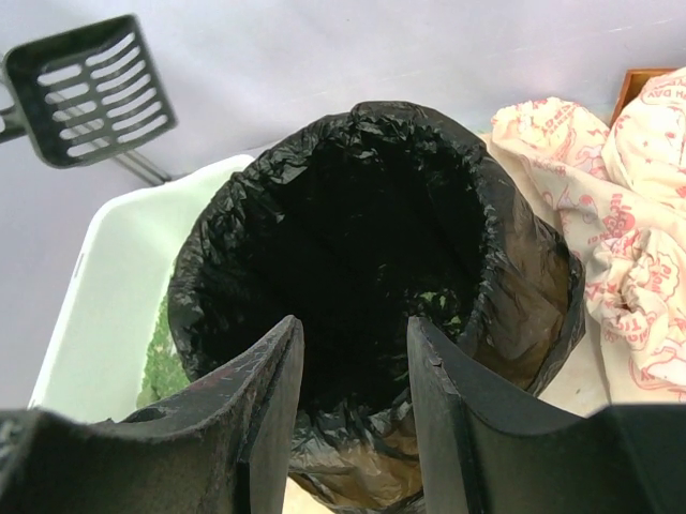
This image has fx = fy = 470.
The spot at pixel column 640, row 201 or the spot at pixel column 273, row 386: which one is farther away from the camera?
The spot at pixel column 640, row 201

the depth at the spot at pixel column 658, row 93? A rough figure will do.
Approx. 44 centimetres

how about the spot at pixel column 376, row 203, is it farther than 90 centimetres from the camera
No

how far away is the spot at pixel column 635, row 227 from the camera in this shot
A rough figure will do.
Approx. 38 centimetres

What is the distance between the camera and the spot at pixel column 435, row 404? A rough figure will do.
Approx. 9 centimetres

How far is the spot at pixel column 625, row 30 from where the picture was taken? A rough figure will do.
Approx. 48 centimetres

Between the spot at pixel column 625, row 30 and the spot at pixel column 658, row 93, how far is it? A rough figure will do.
Approx. 9 centimetres

